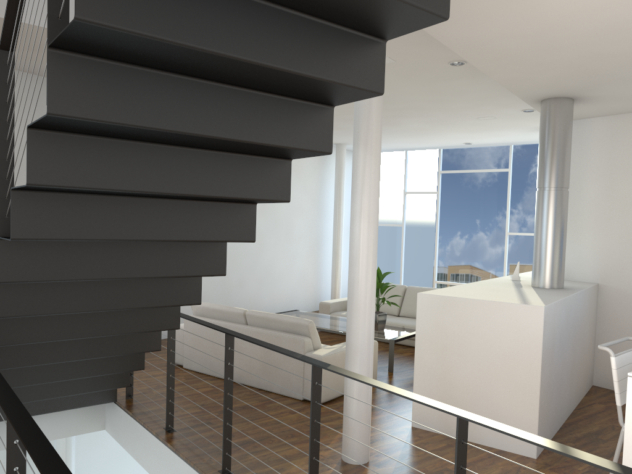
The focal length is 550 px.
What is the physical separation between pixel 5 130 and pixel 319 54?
3.90 feet

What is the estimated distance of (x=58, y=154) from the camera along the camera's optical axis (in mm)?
1601

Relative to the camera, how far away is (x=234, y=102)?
5.49ft

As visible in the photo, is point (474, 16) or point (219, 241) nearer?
point (219, 241)

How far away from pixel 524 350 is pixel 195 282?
1.82 m

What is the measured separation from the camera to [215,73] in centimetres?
154

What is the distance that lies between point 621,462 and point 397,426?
1.24m

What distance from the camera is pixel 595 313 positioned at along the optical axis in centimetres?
443

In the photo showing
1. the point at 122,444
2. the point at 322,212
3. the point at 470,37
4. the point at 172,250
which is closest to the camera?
the point at 172,250

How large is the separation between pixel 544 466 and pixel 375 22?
2479 millimetres

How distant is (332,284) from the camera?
786cm

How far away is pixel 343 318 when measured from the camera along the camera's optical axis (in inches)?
224

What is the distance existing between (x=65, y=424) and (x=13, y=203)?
2.52 meters

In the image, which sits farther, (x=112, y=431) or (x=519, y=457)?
(x=112, y=431)

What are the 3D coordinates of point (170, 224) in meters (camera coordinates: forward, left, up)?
(2.09, 0.55, 0.10)

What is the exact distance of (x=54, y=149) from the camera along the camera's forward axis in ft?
5.23

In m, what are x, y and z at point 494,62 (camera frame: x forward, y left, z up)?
(3.10, -1.01, 1.07)

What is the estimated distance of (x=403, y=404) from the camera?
3.86m

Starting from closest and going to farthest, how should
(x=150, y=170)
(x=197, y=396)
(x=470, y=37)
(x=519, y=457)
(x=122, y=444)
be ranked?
1. (x=150, y=170)
2. (x=470, y=37)
3. (x=519, y=457)
4. (x=122, y=444)
5. (x=197, y=396)

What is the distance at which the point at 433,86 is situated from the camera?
175 inches

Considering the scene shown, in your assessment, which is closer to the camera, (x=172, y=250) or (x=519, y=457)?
(x=172, y=250)

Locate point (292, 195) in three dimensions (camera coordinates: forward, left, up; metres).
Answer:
(7.35, 0.31, 0.75)

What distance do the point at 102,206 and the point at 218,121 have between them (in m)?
0.59
